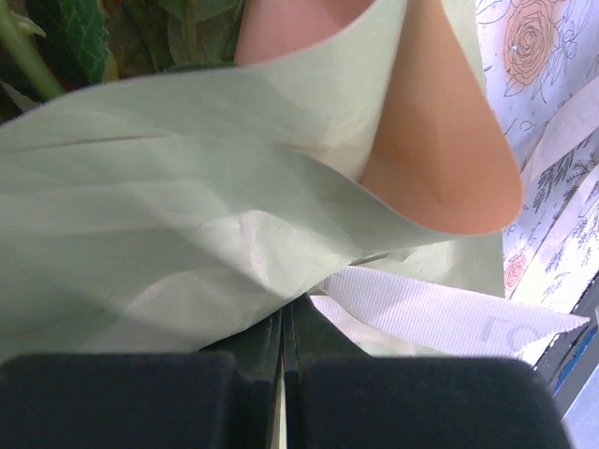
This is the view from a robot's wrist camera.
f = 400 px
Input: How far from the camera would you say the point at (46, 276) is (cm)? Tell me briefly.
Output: Seen from the camera, the point at (46, 276) lies at a depth of 8.5 cm.
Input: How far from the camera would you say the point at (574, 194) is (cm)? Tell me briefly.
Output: Seen from the camera, the point at (574, 194) lies at a depth of 27.3 cm.
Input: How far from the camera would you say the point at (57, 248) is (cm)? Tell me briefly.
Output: Seen from the camera, the point at (57, 248) lies at a depth of 8.4 cm.
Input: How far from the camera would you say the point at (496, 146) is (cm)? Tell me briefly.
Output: Seen from the camera, the point at (496, 146) lies at a depth of 12.1 cm.
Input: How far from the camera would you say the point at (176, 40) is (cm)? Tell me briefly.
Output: Seen from the camera, the point at (176, 40) lies at a depth of 11.6 cm.
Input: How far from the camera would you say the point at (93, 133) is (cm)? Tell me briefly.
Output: Seen from the camera, the point at (93, 133) lies at a depth of 8.2 cm.
